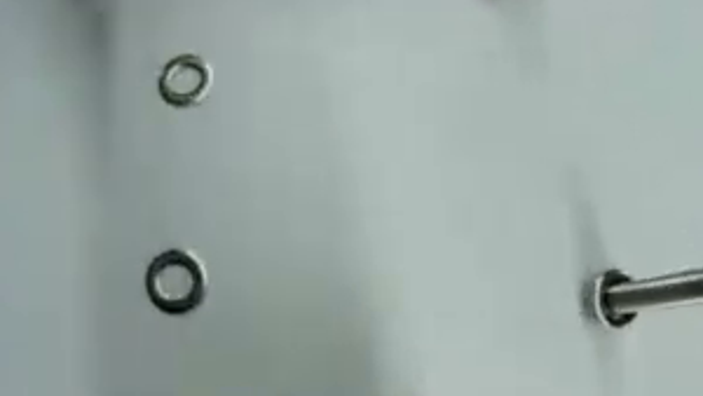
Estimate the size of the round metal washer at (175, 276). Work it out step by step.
Real size ≈ 1.9 cm
Endpoints: (175, 249), (175, 312)
Size in pixels = 312 − 249 = 63 px
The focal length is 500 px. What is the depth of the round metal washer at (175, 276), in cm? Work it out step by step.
Depth = focal length × real size ÷ size in pixels = 500 × 1.9 ÷ 63 = 15.1 cm
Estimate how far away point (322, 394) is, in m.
0.137
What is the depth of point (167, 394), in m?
0.137
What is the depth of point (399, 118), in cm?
15.7
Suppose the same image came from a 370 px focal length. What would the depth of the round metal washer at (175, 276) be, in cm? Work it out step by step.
Depth = focal length × real size ÷ size in pixels = 370 × 1.9 ÷ 63 = 11.2 cm
